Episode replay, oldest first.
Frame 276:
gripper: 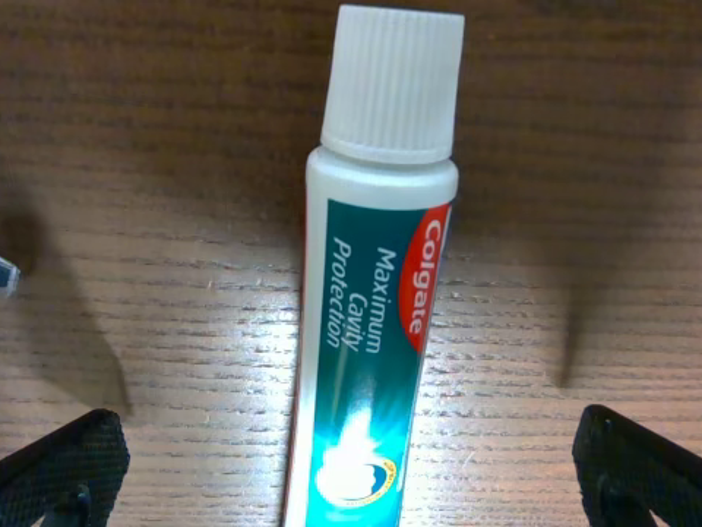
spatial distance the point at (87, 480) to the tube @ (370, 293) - 6.1 centimetres
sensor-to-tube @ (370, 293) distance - 6.7 centimetres
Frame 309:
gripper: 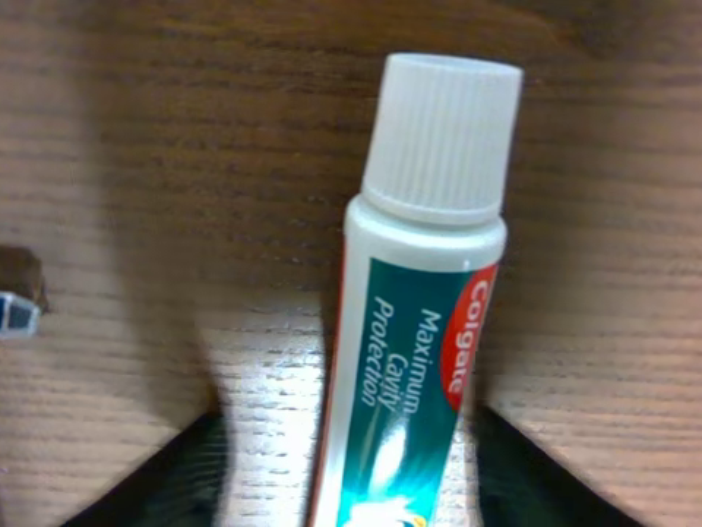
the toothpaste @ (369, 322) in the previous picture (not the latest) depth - 6.9 centimetres
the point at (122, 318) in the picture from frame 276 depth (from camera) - 8.9 centimetres
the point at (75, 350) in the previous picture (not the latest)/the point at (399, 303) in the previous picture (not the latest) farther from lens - the point at (75, 350) in the previous picture (not the latest)
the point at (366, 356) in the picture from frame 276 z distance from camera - 7.2 centimetres
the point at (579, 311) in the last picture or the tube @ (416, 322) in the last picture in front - the tube @ (416, 322) in the last picture
